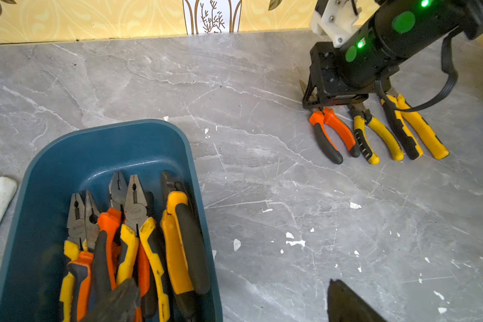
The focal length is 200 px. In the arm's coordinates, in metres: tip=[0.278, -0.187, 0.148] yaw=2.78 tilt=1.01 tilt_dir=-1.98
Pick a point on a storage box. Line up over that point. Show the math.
Storage box: pixel (112, 141)
Going straight down, the gripper lands at: (223, 295)
Gap right in the picture ≈ -0.135 m
Gap up in the picture ≈ 0.152 m
Picture right, in the arm's axes = (cos(yaw), sin(yaw)) = (cos(2.78), sin(2.78)) = (-0.935, 0.354)
Picture up, in the arm's axes = (-sin(yaw), cos(yaw)) = (-0.354, -0.935)
Move = gap right * picture right + gap up * picture up = -0.135 * (-0.935, 0.354) + 0.152 * (-0.354, -0.935) = (0.072, -0.190) m
Goal = tip + move = (0.278, -0.187) + (0.072, -0.190) = (0.350, -0.377) m
Length of the move = sqrt(0.072^2 + (-0.190)^2) = 0.203 m
Lined up before the move (within 0.02 m)? 0.203 >= 0.02, so no
